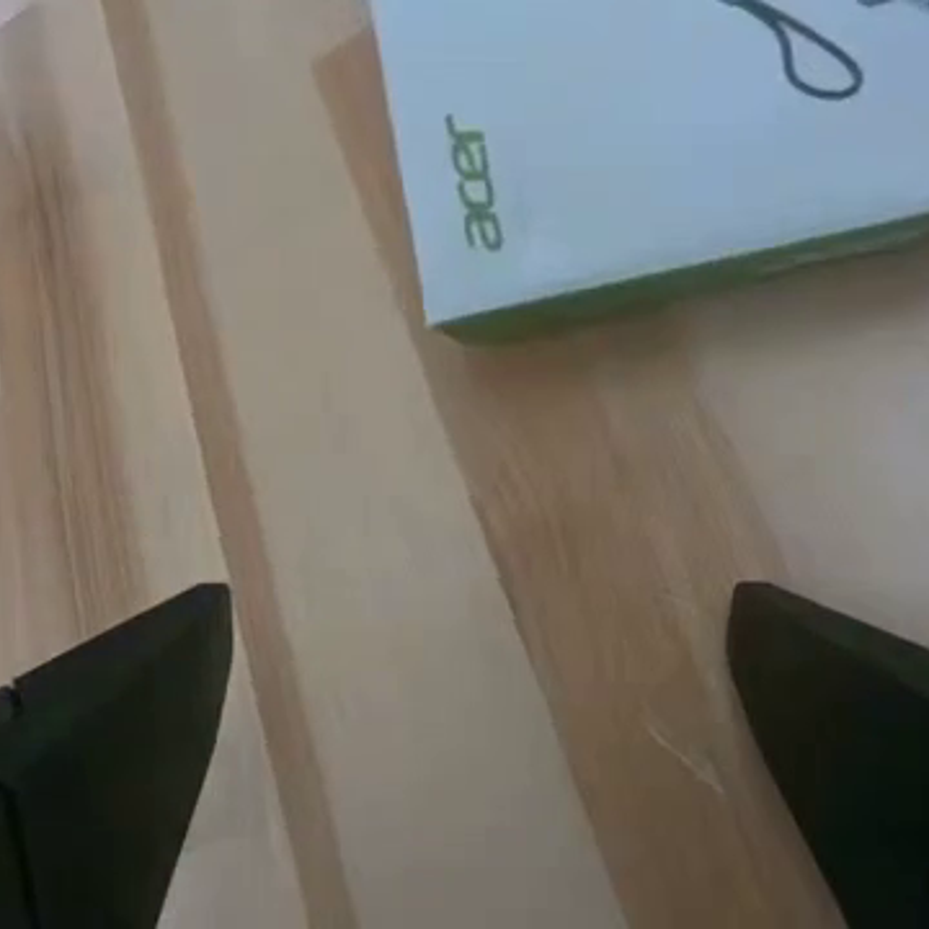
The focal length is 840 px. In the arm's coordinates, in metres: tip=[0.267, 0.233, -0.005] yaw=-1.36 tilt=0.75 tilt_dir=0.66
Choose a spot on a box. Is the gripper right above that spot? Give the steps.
Box: pixel (790, 130)
Where the gripper would land: (519, 626)
Gap right in the picture ≈ 0.043 m
Gap up in the picture ≈ 0.058 m
Picture right, in the arm's axes = (cos(yaw), sin(yaw)) = (cos(-1.36), sin(-1.36)) = (0.209, -0.978)
Picture up, in the arm's axes = (-sin(yaw), cos(yaw)) = (0.978, 0.209)
Move = gap right × picture right + gap up × picture up = 0.043 × (0.209, -0.978) + 0.058 × (0.978, 0.209) = (0.066, -0.030) m
Target = tip + move = (0.267, 0.233) + (0.066, -0.030) = (0.333, 0.203) m
Distance to move = √(0.066² + (-0.030)²) = 0.072 m
Lined up (within 0.02 m)? 0.072 ≥ 0.02, so no
